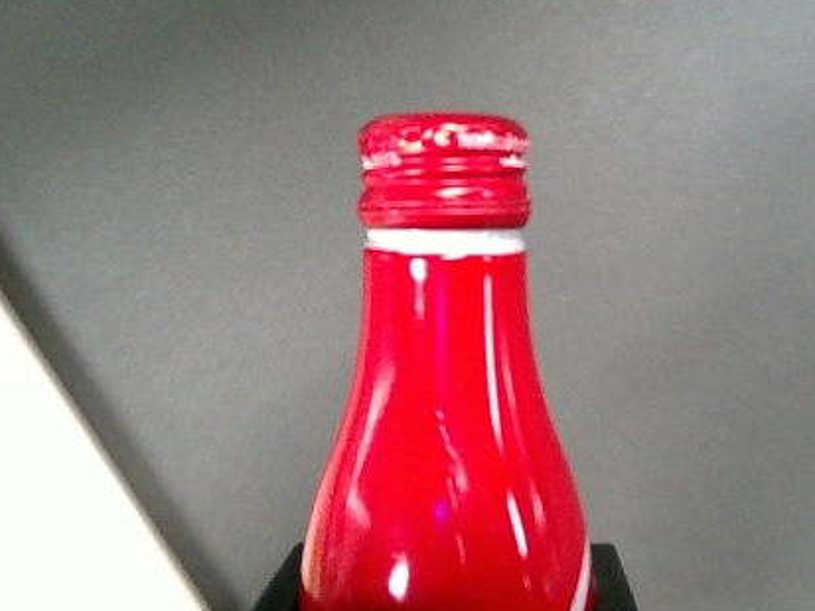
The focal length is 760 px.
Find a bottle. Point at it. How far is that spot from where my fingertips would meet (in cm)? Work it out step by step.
Where the fingertips would meet: at (444, 581), depth ≈ 15.5 cm
Bottle: at (446, 594), depth ≈ 11.3 cm
Ahead = object depth - fingertip depth = 11.3 - 15.5 = -4.2 cm
Right of the fingertips ≈ 0.3 cm
Down from the fingertips ≈ -1.3 cm
Distance = sqrt(ahead^2 + right^2 + down^2) = sqrt((-4.2)^2 + 0.3^2 + (-1.3)^2) = 4.4 cm
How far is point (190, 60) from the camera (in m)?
0.291
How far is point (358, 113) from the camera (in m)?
0.294
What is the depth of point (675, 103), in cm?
29.6
